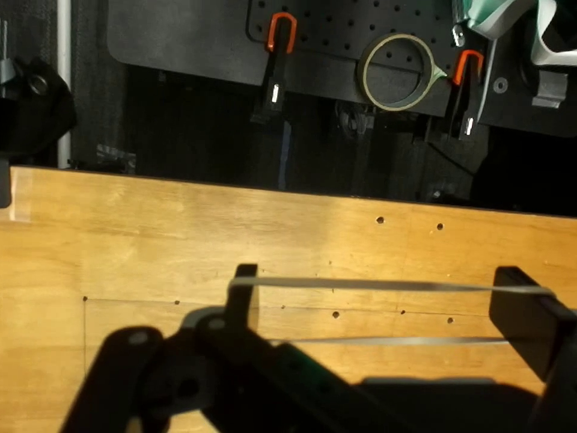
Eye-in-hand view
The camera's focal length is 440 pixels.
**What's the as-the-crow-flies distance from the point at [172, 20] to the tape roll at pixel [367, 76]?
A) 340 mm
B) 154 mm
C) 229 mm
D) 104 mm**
C)

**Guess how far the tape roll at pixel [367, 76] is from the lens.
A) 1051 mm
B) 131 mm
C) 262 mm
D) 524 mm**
D)

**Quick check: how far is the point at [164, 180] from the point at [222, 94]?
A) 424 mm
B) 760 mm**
B)

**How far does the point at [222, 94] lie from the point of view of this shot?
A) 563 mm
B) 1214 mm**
B)

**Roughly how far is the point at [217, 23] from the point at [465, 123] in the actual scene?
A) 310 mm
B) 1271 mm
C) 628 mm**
A)

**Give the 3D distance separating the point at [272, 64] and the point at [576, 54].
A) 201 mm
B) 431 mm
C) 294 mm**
C)

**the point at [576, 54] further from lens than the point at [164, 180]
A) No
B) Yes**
A)

